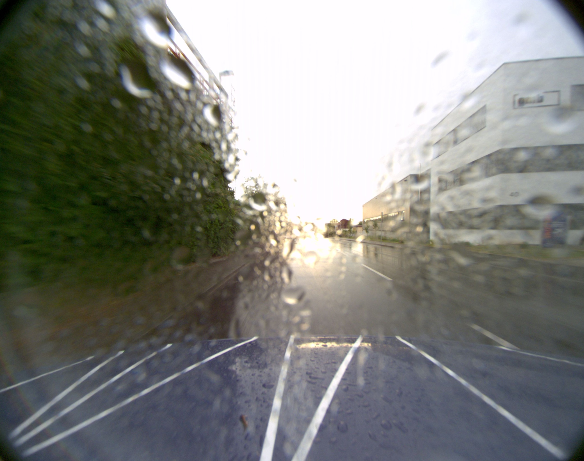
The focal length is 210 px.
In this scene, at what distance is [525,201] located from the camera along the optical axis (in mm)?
13290

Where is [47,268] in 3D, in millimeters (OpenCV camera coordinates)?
(-4164, 599, 3479)

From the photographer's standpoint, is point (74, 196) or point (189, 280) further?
point (189, 280)

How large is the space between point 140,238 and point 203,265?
429cm

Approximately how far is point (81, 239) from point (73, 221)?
457mm

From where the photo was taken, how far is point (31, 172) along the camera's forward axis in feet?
9.90

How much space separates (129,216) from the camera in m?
4.72

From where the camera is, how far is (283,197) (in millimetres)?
42584

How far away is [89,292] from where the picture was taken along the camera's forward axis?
12.7ft

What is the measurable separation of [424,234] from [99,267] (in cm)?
2766

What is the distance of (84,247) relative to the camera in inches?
150

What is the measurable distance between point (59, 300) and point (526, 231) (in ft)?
70.6

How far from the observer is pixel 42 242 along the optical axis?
9.60 ft

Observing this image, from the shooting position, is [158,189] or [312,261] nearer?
[158,189]

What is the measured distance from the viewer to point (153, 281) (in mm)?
5769

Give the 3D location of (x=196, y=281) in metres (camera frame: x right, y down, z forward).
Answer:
(-3.07, 1.54, 6.49)

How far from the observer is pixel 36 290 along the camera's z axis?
10.8 feet

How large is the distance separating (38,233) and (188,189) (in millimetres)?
2754

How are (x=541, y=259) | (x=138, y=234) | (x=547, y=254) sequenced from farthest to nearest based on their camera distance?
(x=547, y=254)
(x=541, y=259)
(x=138, y=234)

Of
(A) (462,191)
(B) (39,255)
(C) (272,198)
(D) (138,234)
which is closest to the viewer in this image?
(B) (39,255)

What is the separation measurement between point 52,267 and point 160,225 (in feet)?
6.82

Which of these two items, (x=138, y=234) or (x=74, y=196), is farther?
(x=138, y=234)

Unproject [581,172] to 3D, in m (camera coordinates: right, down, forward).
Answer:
(17.92, -3.77, 12.76)
